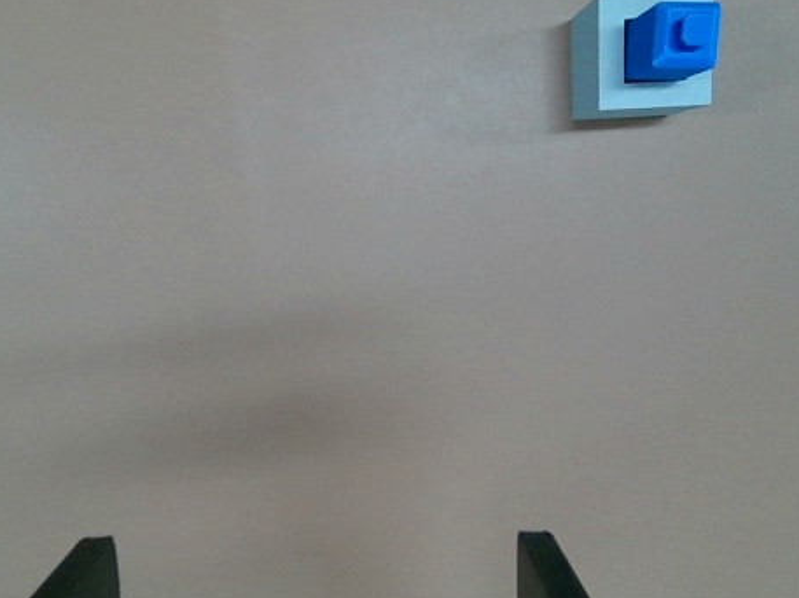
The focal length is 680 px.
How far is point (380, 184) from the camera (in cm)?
63.1
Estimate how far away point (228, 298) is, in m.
0.65
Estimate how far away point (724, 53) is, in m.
0.61
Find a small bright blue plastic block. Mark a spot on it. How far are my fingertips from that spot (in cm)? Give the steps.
Where the fingertips would meet: at (324, 530), depth ≈ 15.5 cm
Small bright blue plastic block: at (675, 35), depth ≈ 48.5 cm
Forward = object depth - fingertip depth = 48.5 - 15.5 = 33.0 cm
Right of the fingertips ≈ 23.4 cm
Down from the fingertips ≈ -24.4 cm
Straight-line distance = sqrt(forward^2 + right^2 + down^2) = sqrt(33.0^2 + 23.4^2 + (-24.4)^2) = 47.2 cm
